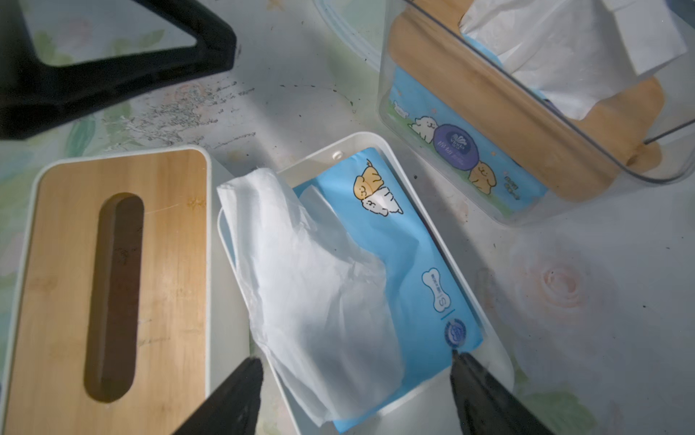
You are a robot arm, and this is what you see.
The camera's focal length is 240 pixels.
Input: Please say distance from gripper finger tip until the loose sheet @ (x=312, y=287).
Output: 0.041 metres
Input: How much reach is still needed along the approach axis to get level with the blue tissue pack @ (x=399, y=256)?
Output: 0.060 metres
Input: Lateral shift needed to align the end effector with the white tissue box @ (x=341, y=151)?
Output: 0.008 metres left
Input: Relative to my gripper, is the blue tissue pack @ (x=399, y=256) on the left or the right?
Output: right
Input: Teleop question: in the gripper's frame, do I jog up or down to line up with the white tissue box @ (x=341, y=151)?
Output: up
